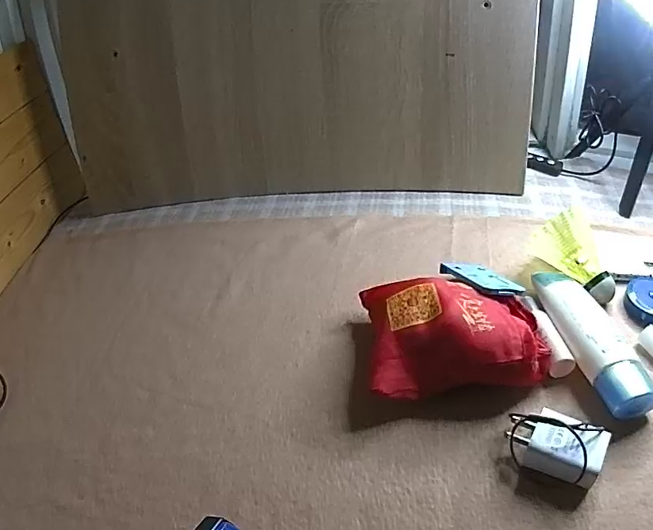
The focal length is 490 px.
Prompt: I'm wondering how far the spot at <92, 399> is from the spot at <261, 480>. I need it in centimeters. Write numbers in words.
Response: Eighteen centimetres.

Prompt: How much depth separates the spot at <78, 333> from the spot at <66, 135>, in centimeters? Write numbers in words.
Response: Eighteen centimetres.

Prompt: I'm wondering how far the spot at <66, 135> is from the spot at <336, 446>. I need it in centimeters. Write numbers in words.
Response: Sixty centimetres.

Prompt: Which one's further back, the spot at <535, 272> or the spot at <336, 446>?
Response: The spot at <535, 272>.

